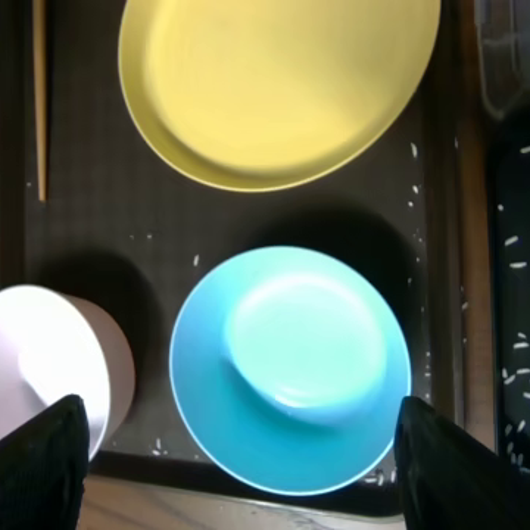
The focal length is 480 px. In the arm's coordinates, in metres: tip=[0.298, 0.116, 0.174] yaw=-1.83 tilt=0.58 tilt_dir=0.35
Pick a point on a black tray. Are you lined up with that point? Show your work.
Black tray: pixel (108, 243)
Spot straight below the gripper: (352, 340)
Offset right in the image ≈ -0.162 m
Offset up in the image ≈ 0.056 m
Image right, in the arm's axes = (cos(yaw), sin(yaw)) = (cos(-1.83), sin(-1.83)) = (-0.256, -0.967)
Image up, in the arm's axes = (-sin(yaw), cos(yaw)) = (0.967, -0.256)
Move = offset right · image right + offset up · image up = -0.162 · (-0.256, -0.967) + 0.056 · (0.967, -0.256) = (0.096, 0.142) m
Target = tip + move = (0.298, 0.116) + (0.096, 0.142) = (0.394, 0.258) m
Distance to move = √(0.096² + 0.142²) = 0.171 m
Lined up (within 0.02 m)? 0.171 ≥ 0.02, so no
